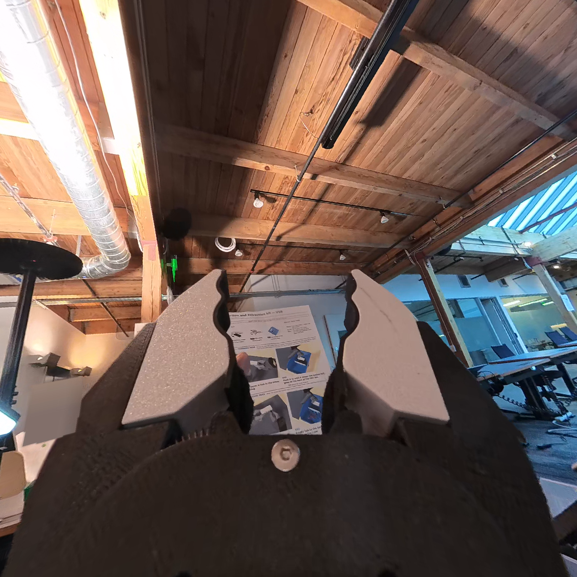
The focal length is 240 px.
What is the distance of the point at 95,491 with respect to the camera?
48 mm

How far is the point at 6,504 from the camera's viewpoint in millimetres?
1252

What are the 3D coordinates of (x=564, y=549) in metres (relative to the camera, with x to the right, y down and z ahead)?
(0.391, 0.370, 0.343)

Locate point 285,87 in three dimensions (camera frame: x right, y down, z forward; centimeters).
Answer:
(-2.5, -176.3, 212.8)

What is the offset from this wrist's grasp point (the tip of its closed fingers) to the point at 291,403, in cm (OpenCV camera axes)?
(0.9, 28.4, 43.5)

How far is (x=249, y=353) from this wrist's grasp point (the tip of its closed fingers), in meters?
0.53

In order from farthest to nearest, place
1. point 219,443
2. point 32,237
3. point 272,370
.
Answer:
point 32,237 → point 272,370 → point 219,443

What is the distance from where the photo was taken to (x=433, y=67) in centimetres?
192.6

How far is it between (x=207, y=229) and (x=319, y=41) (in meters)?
2.26

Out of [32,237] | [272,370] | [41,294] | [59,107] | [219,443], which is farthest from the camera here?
[41,294]

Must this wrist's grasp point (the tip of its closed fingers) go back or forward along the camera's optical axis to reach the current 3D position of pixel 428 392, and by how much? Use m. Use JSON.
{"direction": "back", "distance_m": 0.078}

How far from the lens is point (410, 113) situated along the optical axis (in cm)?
256.0

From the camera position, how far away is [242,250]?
4.49m

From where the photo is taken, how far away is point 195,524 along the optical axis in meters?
0.04

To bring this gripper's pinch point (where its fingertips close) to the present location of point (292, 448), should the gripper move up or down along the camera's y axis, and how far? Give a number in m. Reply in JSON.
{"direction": "down", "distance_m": 0.044}

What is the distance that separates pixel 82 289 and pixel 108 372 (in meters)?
5.40

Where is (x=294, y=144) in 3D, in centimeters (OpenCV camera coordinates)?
(7.1, -158.2, 265.8)

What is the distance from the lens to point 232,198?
10.595 ft

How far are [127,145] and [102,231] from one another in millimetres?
1266

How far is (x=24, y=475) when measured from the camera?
48.44 inches

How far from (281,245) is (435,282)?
304.8cm

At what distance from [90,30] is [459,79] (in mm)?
2607

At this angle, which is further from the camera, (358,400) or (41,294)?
(41,294)

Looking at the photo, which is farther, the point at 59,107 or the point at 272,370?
the point at 59,107

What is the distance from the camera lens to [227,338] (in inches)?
3.25

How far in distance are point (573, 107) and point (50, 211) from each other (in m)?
6.10

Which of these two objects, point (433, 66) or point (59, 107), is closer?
point (59, 107)
